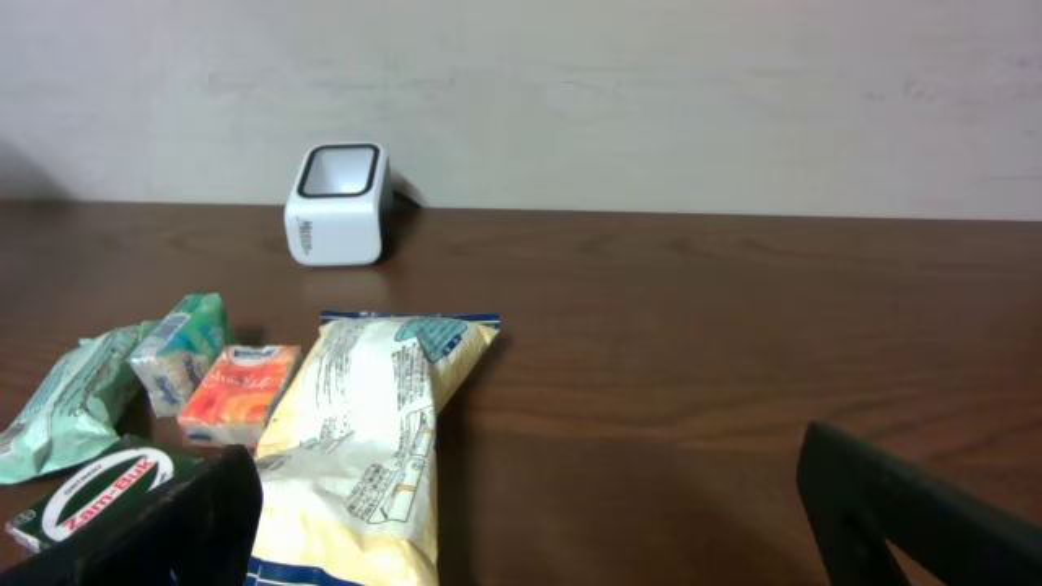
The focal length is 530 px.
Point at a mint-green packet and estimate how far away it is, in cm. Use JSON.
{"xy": [171, 358], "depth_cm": 32.0}
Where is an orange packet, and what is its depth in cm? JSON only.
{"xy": [222, 415], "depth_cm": 30.1}
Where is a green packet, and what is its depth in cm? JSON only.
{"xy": [59, 433], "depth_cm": 29.1}
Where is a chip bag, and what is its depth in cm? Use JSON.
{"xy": [345, 448], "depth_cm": 26.4}
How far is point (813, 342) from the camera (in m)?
0.392
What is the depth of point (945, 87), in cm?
50.9
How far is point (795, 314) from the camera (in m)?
0.424
